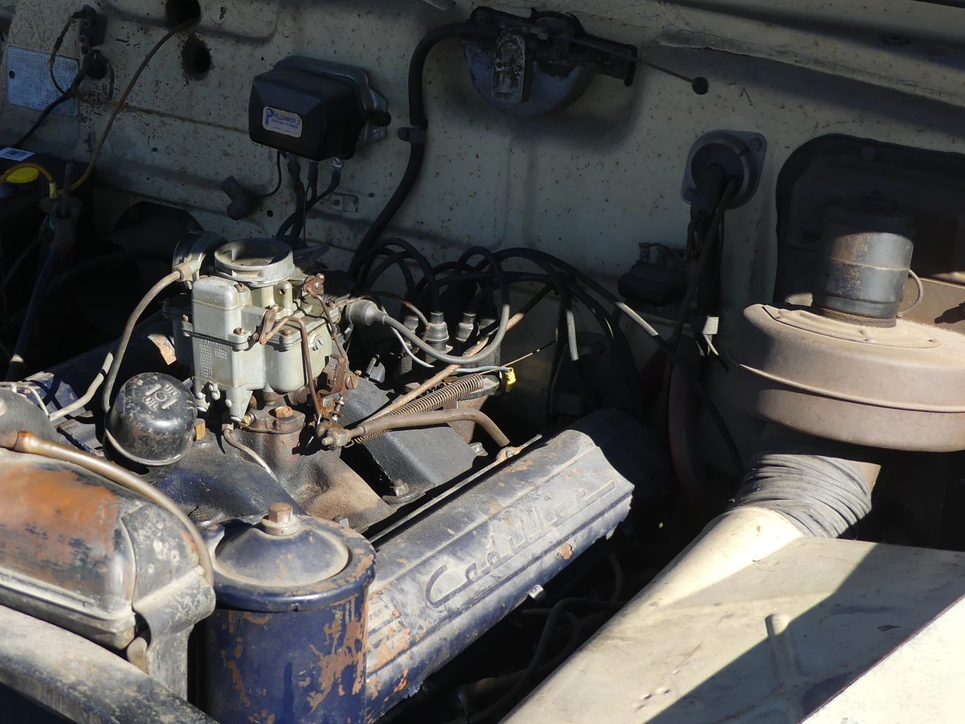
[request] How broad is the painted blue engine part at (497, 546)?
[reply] 0.12 meters
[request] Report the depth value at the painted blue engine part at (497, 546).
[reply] 1.96 meters
